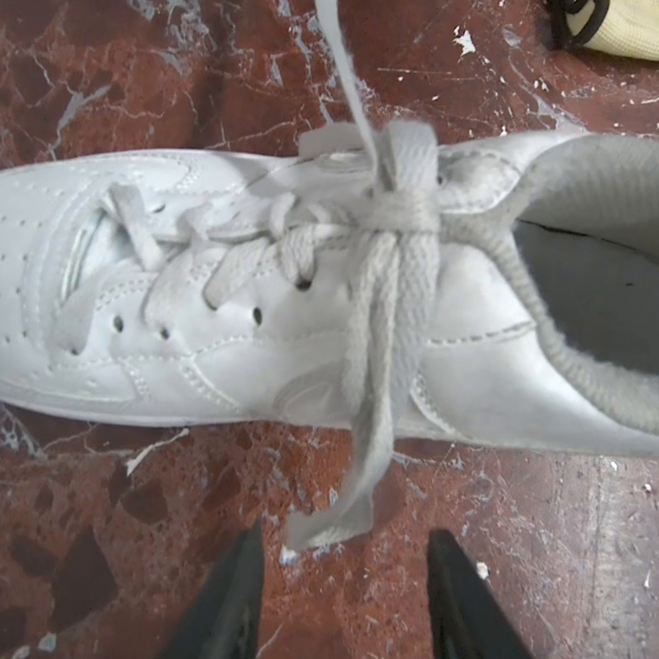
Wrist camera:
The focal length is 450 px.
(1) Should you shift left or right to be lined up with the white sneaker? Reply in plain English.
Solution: Hmm, left.
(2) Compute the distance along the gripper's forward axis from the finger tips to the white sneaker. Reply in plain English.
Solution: The white sneaker is 0.027 meters ahead.
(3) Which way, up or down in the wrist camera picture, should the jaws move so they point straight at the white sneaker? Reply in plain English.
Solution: Up, in its own frame.
